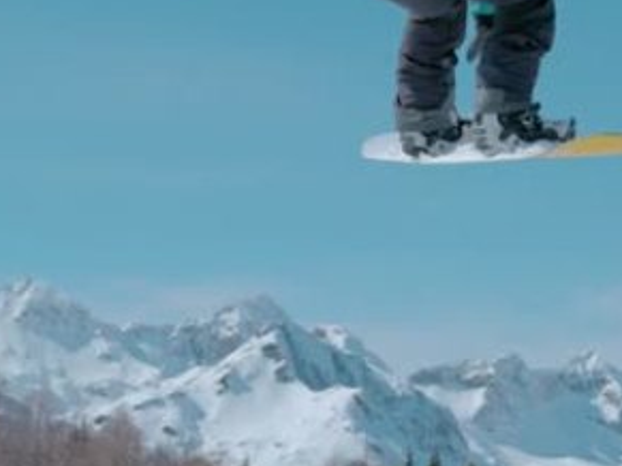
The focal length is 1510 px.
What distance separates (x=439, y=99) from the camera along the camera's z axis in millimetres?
8769

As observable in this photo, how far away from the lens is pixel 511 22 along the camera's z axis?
325 inches

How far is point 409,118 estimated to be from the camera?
8833mm

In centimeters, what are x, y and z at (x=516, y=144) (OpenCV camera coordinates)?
(118, -51, 867)

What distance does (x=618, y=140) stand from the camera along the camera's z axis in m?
8.66

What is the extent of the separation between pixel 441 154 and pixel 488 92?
0.59m

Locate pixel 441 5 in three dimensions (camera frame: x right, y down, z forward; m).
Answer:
(0.71, -1.24, 8.22)

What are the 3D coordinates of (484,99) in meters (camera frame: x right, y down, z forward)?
(0.98, -0.76, 8.56)

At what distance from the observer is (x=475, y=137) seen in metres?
8.74

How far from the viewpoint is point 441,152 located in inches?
351

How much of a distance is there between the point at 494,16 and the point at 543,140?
79cm

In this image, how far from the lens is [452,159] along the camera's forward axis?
29.4ft

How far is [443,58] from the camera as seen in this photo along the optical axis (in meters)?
8.64

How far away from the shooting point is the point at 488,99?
8.53 m
